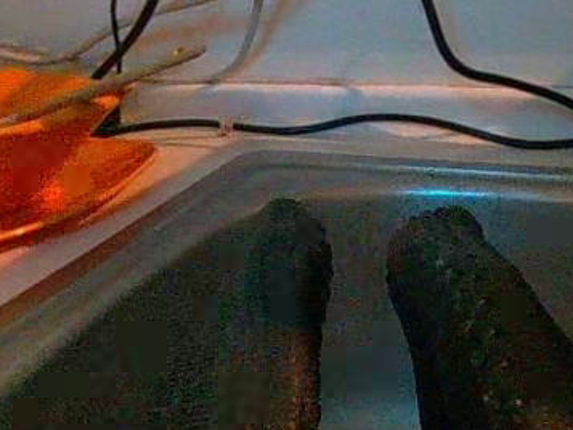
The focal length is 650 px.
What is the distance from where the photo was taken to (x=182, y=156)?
17.23 inches

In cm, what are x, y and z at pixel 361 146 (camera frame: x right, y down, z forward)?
(5.1, -4.6, 43.0)

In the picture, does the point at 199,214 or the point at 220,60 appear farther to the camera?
the point at 220,60

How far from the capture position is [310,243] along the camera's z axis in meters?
0.089

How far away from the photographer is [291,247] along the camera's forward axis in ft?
0.280

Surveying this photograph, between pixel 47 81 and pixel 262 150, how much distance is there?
14.5 cm

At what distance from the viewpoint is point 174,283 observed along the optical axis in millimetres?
307

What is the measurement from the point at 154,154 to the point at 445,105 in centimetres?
19.2

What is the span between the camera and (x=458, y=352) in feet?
0.227

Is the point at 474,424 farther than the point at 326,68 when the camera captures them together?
No

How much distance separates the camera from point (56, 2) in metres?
0.515

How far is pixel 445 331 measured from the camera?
0.073 meters

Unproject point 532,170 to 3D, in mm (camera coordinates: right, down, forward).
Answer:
(141, -25, 362)

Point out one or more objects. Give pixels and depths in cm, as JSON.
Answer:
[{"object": "orange plate", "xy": [50, 199], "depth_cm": 35.8}]

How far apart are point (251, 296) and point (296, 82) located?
407 mm

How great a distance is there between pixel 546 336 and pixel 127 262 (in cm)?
25.0

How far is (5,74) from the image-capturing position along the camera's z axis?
0.435m

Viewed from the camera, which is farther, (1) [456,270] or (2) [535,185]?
(2) [535,185]
